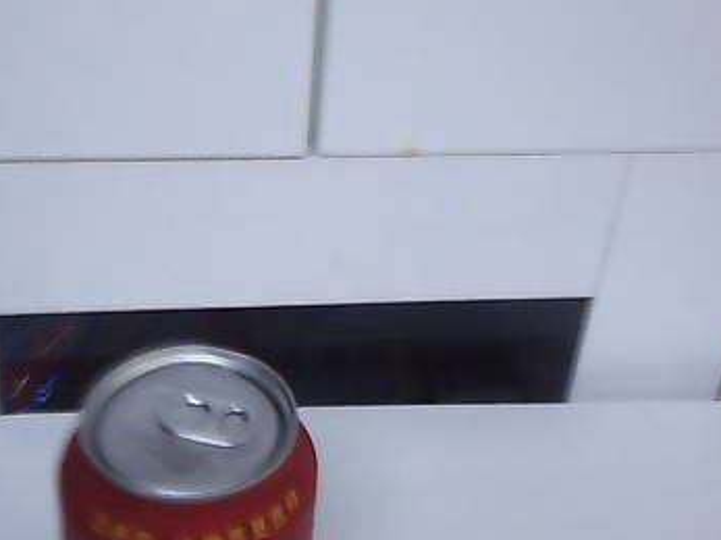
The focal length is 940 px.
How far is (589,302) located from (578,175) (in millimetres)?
64

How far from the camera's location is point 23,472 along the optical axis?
361 mm

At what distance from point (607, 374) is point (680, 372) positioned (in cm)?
3.4

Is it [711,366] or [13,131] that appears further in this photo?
[711,366]

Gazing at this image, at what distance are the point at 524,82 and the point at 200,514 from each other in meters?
0.214

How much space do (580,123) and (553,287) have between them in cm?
7.5

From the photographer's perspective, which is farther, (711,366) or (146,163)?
(711,366)

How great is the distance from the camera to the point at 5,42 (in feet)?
1.025

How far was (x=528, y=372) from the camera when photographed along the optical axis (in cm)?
44.0

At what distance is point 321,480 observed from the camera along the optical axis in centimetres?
37.8

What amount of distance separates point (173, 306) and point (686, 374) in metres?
0.234

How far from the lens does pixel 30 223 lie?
0.351 meters

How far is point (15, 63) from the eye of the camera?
0.317 m

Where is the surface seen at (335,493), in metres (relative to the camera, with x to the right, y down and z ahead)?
(-0.010, 0.086, 0.374)

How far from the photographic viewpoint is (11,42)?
1.026ft

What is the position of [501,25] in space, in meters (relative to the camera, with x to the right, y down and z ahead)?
(0.051, -0.088, 0.344)

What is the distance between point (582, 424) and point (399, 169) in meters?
0.143

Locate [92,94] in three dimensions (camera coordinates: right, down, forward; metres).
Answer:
(-0.096, -0.063, 0.328)

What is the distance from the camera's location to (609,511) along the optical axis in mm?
384

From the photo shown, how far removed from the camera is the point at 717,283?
425mm

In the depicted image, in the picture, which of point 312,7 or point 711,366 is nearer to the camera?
point 312,7
